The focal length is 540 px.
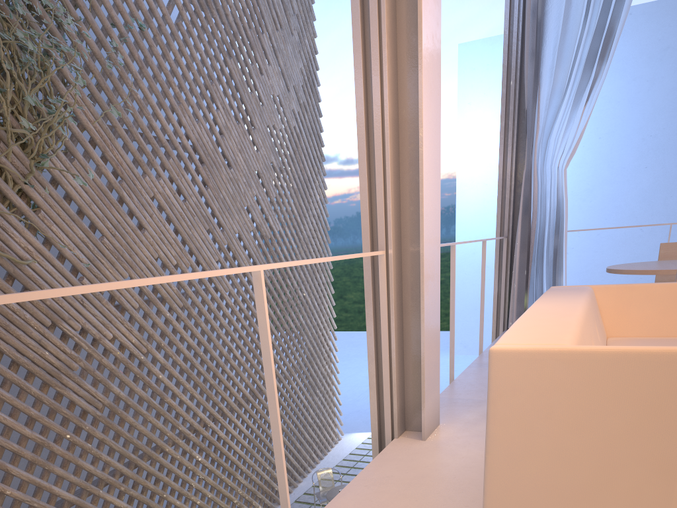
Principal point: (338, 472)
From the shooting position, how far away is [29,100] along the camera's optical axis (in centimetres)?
195

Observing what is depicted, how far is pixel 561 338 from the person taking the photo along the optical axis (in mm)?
842

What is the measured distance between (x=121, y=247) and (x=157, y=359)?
21.9 inches

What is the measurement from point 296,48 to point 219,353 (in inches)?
102

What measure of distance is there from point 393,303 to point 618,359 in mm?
718

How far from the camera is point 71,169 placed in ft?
7.30

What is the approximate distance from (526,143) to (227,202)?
1.77 m

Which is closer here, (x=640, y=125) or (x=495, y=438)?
(x=495, y=438)

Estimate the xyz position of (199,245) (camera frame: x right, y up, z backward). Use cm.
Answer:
(-80, 131, -313)

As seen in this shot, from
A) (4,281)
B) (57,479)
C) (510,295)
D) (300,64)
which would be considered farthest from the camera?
(300,64)

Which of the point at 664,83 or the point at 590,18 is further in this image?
the point at 664,83

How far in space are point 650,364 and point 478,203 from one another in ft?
29.0

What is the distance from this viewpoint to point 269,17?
3.74 m

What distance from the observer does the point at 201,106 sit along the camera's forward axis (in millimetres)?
3061

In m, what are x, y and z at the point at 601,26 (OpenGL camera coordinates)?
(1.16, 1.96, -2.40)

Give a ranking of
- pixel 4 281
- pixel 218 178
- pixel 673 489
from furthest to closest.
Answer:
pixel 218 178 → pixel 4 281 → pixel 673 489

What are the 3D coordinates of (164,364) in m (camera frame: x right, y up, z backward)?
(-0.92, 0.57, -2.89)

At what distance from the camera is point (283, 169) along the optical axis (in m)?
4.07

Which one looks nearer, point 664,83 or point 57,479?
point 57,479

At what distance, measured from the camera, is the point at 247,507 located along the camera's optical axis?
13.5 ft

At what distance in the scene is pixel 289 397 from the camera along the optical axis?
461 centimetres

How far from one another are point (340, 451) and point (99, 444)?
3.10 m

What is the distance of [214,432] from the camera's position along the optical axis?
343cm
